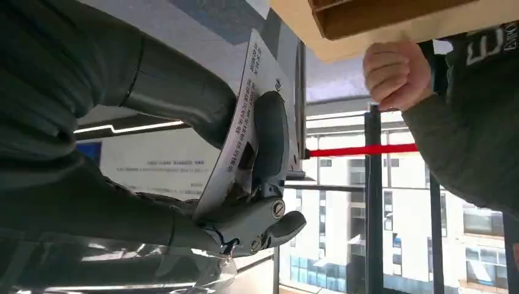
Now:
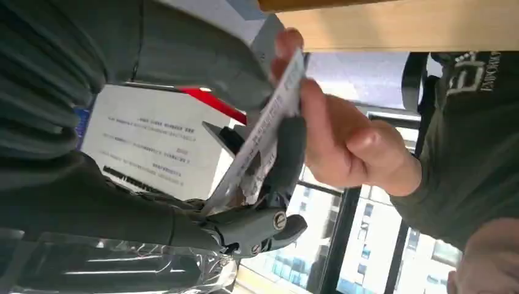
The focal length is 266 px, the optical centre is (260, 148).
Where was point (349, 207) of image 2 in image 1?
[374, 200]
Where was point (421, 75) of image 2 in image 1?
[433, 57]
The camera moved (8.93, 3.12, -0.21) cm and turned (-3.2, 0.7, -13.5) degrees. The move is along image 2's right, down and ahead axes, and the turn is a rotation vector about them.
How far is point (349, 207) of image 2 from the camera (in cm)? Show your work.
Match in image 1: (374, 200)
Lens distortion: small
Corrected for the turn = (374, 200) rotated by (3.2, -0.7, 13.5) degrees = (356, 209)
Disparity in x = 356 - 349 = 7 px, too small to triangulate
Estimated depth ≈ 321.1 cm
